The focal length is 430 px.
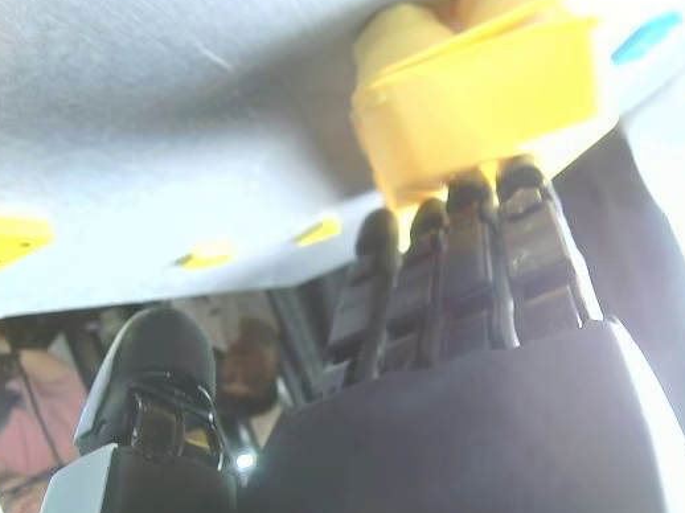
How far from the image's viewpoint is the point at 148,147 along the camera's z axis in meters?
0.179

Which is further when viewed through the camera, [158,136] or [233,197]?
[233,197]

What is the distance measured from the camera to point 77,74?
132mm

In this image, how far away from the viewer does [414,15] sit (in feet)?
0.500

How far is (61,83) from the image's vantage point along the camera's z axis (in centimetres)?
13.3

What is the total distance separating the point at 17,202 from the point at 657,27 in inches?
13.68

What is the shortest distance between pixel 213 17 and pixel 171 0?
1.3cm

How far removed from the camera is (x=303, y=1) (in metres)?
0.140

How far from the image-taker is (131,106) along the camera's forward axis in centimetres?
15.3

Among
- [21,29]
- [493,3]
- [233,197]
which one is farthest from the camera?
[233,197]

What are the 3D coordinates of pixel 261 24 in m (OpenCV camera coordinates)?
(-0.025, -0.071, 0.143)

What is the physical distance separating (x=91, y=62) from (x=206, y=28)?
33mm

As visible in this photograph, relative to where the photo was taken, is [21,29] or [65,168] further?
[65,168]

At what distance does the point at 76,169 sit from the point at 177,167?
0.131ft

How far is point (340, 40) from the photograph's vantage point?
164 mm

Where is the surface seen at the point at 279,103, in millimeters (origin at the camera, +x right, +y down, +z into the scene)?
(-25, -62, 187)

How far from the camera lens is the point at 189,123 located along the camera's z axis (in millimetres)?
176

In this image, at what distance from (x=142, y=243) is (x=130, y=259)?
2.3cm

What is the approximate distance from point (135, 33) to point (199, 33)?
1.7 cm

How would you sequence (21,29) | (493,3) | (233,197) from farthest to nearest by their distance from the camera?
(233,197)
(493,3)
(21,29)

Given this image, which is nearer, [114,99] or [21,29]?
[21,29]

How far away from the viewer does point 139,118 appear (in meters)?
0.161

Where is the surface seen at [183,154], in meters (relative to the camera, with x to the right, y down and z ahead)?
(-0.067, -0.043, 0.193)
